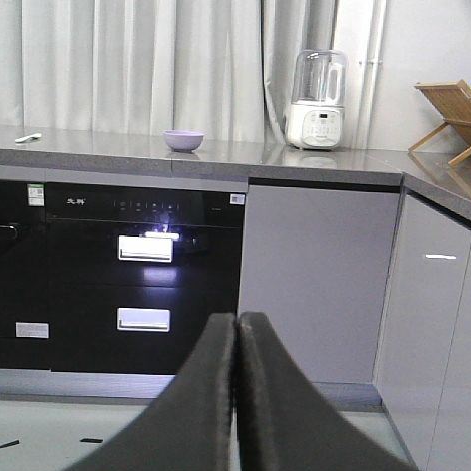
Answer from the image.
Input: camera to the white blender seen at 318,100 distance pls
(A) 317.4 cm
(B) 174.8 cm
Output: B
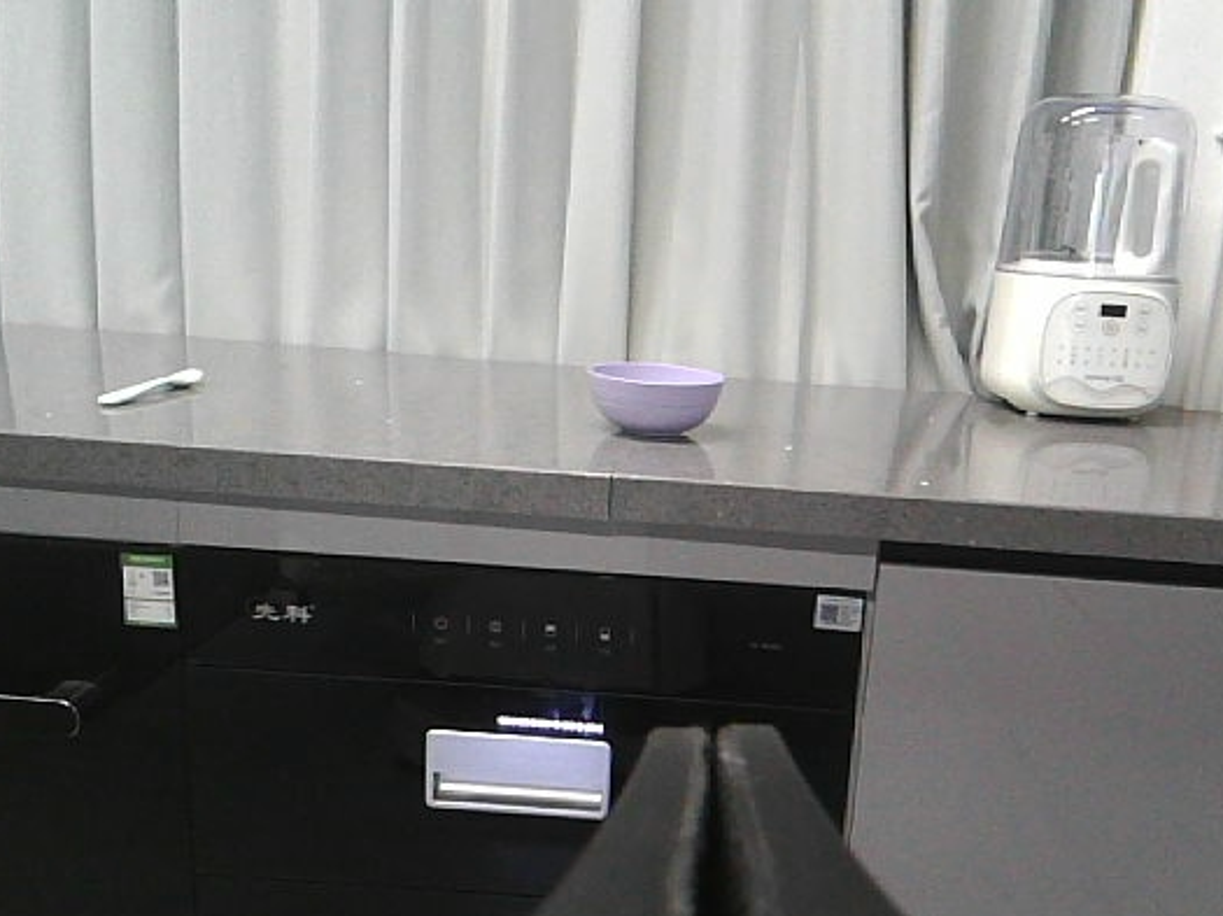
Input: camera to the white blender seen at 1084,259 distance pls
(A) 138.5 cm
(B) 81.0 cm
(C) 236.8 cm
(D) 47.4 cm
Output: A
